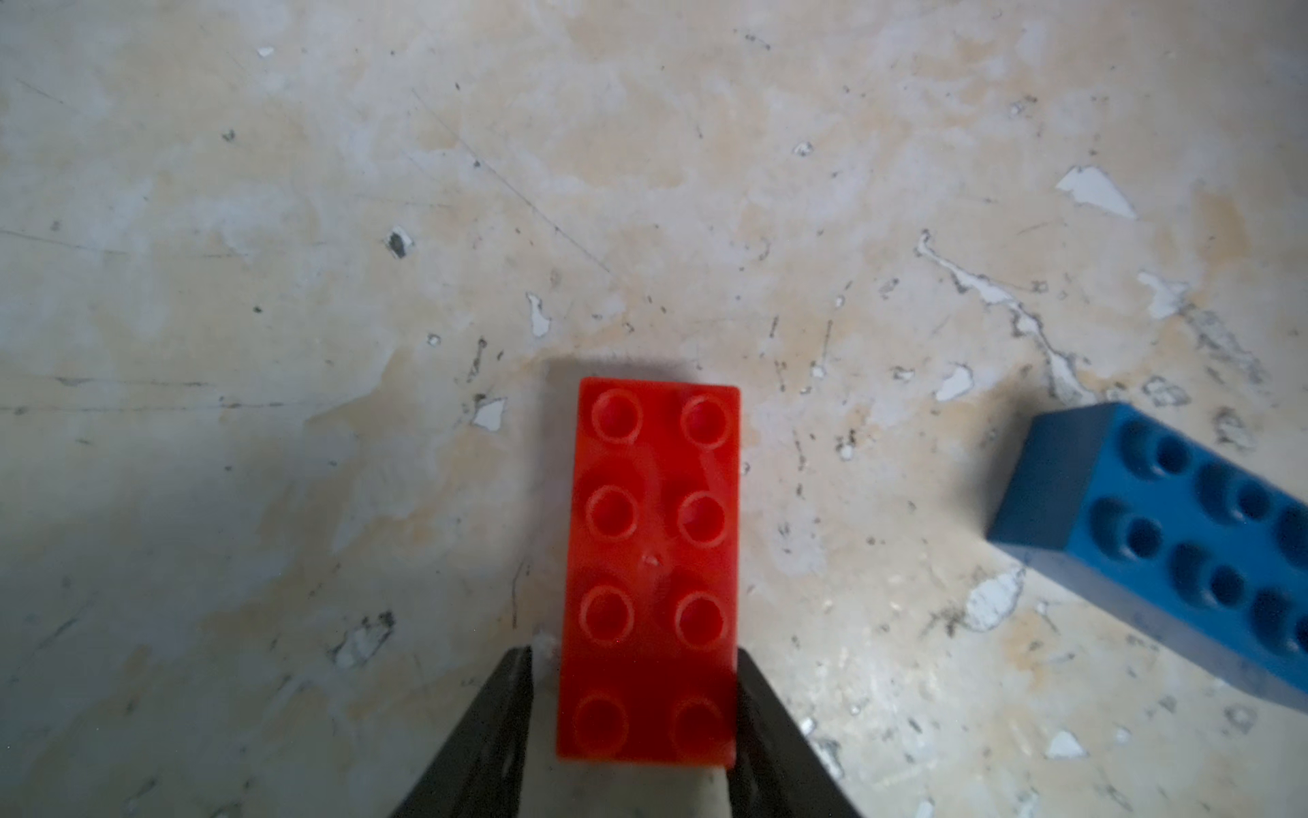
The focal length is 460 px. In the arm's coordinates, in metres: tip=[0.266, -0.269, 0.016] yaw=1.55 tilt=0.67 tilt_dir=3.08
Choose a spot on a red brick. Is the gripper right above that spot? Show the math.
Red brick: pixel (651, 566)
Spot straight below the gripper: (633, 670)
Error right in the picture ≈ 0.003 m
Error up in the picture ≈ 0.021 m
Picture right, in the arm's axes = (cos(yaw), sin(yaw)) = (cos(1.55), sin(1.55)) = (0.021, 1.000)
Picture up, in the arm's axes = (-sin(yaw), cos(yaw)) = (-1.000, 0.021)
Move = error right * picture right + error up * picture up = 0.003 * (0.021, 1.000) + 0.021 * (-1.000, 0.021) = (-0.021, 0.003) m
New position = tip + move = (0.266, -0.269) + (-0.021, 0.003) = (0.245, -0.266) m
Distance to move = sqrt((-0.021)^2 + 0.003^2) = 0.021 m
Lined up (within 0.02 m)? 0.021 >= 0.02, so no
